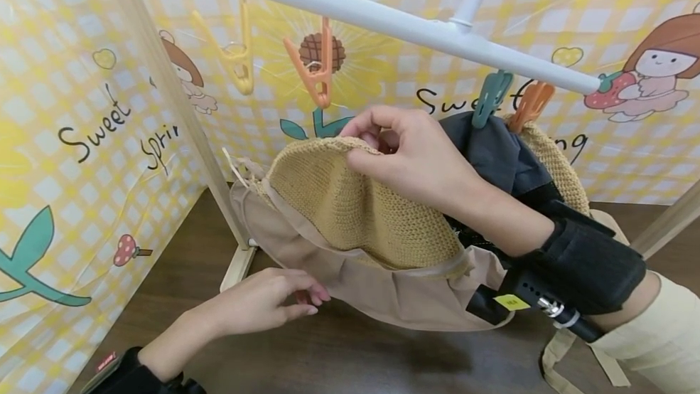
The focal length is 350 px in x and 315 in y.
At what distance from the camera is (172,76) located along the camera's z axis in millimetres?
356

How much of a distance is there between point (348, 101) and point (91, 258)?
41.0 cm

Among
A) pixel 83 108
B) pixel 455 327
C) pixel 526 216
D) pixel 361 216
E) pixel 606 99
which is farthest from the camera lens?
pixel 606 99

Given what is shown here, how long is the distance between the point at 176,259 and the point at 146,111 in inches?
10.95

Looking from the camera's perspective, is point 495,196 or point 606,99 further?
point 606,99

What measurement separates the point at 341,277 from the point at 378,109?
0.806 ft

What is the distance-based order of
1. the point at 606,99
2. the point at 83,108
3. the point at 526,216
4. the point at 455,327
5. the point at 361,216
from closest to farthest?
the point at 526,216, the point at 361,216, the point at 455,327, the point at 83,108, the point at 606,99

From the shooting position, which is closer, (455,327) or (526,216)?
(526,216)

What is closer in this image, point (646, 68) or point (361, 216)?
point (361, 216)

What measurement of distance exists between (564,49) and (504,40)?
74 mm

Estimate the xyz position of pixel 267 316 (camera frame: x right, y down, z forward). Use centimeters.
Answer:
(-7.9, 12.9, 32.4)

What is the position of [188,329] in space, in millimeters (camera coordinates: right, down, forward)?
(-144, 131, 296)

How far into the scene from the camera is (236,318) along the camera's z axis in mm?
311

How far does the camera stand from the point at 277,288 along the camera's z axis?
33.4 centimetres

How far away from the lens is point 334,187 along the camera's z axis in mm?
310

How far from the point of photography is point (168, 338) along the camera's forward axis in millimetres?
290

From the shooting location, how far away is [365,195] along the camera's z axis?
320 mm

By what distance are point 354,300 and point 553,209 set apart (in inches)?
10.21

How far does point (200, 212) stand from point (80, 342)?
0.308 m

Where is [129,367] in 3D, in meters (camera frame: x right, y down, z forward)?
(-0.184, 0.158, 0.273)

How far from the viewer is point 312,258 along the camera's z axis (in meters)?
0.422

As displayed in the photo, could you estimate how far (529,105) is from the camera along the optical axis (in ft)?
1.210

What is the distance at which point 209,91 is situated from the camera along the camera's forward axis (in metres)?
0.505
